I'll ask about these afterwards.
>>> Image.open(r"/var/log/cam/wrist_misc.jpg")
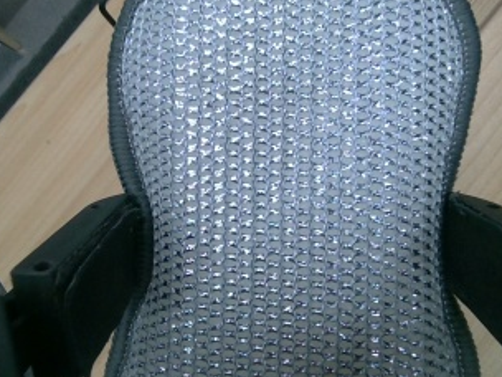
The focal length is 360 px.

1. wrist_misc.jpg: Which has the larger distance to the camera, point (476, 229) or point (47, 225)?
point (47, 225)
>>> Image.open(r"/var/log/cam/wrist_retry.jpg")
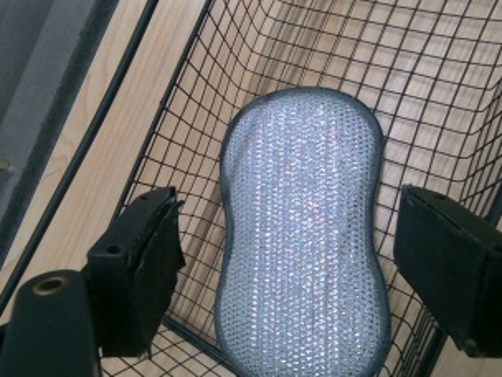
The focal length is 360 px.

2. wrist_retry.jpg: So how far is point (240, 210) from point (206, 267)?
5.3 centimeters
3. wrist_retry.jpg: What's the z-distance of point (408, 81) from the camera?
21.0 centimeters
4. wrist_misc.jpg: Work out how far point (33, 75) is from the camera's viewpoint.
118.1 centimeters
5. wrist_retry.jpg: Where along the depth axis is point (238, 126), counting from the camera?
22.8 centimeters
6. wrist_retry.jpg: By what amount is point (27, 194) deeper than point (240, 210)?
92.4 centimeters
